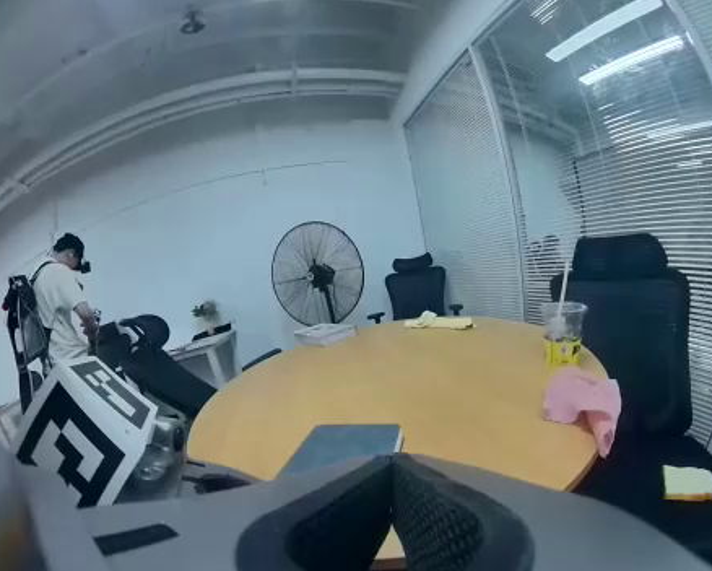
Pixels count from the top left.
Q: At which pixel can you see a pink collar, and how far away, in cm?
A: I'd need a view that shows the pink collar, and this one doesn't.
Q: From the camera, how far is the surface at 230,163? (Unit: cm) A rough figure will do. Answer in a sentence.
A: It's roughly 218 cm from the lens.
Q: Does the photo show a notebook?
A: Yes
